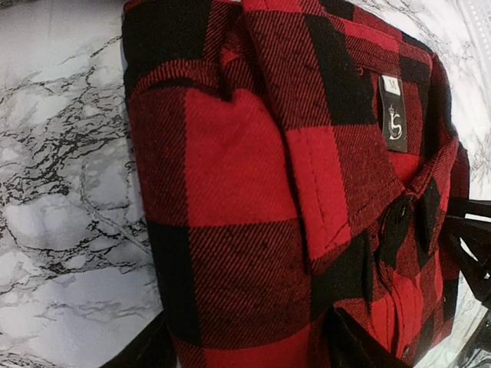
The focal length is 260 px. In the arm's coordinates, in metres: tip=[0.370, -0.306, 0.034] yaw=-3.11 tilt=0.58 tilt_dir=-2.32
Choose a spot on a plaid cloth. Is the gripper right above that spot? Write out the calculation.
Plaid cloth: at (285, 215)
Spot straight below the gripper: (252, 323)
Error right in the image ≈ 0.001 m
Error up in the image ≈ 0.046 m
Image right, in the arm's axes = (cos(yaw), sin(yaw)) = (cos(-3.11), sin(-3.11)) = (-1.000, -0.032)
Image up, in the arm's axes = (-sin(yaw), cos(yaw)) = (0.032, -1.000)
Move = error right × image right + error up × image up = 0.001 × (-1.000, -0.032) + 0.046 × (0.032, -1.000) = (0.000, -0.046) m
Goal = tip + move = (0.370, -0.306) + (0.000, -0.046) = (0.370, -0.352) m
Distance to move = √(0.000² + (-0.046)²) = 0.046 m
Lined up (within 0.02 m)? 0.046 ≥ 0.02, so no
